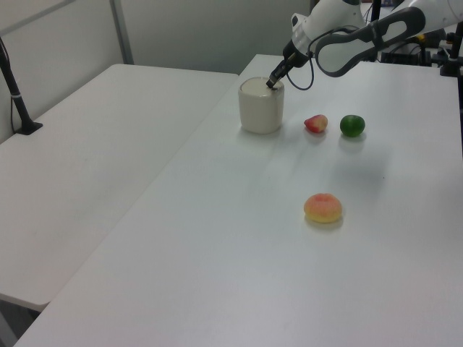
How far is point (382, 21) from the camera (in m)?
0.962
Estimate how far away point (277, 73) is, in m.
1.239
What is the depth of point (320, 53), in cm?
105.0
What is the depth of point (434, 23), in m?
0.933
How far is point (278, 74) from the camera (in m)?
1.244
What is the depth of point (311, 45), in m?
1.150
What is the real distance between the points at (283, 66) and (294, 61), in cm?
4.0
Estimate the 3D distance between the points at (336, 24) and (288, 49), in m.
0.160
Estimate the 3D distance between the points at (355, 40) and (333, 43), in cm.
5.3
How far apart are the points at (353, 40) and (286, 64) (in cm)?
25.7
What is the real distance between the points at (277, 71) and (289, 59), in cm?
4.7
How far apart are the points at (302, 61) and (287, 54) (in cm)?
4.5
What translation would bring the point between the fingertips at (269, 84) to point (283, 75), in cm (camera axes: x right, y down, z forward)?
3.4, -1.2, -6.6
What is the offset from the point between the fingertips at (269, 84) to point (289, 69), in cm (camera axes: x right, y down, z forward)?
4.8, -2.5, -9.1
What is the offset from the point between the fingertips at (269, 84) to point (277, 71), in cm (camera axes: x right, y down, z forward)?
1.3, -1.3, -10.7
